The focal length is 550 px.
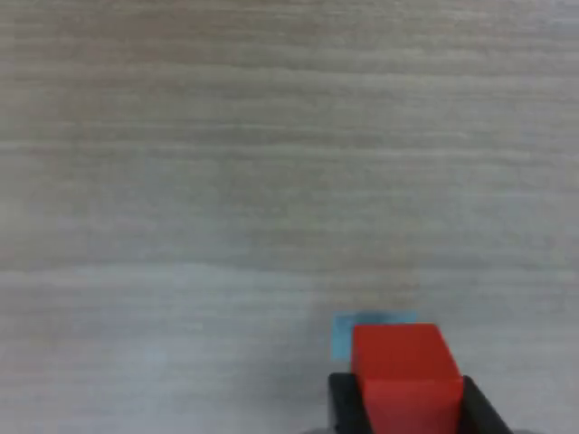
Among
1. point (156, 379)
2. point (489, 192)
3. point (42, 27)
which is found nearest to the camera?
point (42, 27)

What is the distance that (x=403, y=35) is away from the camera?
0.14 meters

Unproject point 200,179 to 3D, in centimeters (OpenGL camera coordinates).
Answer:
(-2.6, 1.1, -16.0)

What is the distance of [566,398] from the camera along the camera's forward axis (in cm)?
19.9

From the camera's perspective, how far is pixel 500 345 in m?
0.19

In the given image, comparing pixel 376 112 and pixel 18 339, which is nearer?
pixel 376 112

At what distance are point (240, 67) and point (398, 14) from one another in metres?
0.04

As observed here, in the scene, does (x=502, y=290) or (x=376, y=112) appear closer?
(x=376, y=112)

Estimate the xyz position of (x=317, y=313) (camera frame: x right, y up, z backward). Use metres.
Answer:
(0.010, -0.031, -0.181)

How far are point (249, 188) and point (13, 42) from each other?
0.07 m

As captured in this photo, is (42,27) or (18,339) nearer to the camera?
(42,27)

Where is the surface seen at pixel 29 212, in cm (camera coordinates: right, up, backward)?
(-7.6, 0.2, -16.3)

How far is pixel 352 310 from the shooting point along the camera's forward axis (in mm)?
181

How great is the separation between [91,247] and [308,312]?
0.232 ft

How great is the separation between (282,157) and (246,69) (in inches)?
1.04

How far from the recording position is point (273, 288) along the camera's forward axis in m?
0.18

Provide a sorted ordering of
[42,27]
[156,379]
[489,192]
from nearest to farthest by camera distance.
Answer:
1. [42,27]
2. [489,192]
3. [156,379]

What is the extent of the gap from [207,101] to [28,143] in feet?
0.17

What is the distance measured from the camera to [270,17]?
0.14 m

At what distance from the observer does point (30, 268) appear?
0.17 metres

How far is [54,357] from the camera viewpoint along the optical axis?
18.5 centimetres

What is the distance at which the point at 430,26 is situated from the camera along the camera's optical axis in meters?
0.14

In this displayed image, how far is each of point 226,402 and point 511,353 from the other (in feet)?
0.33
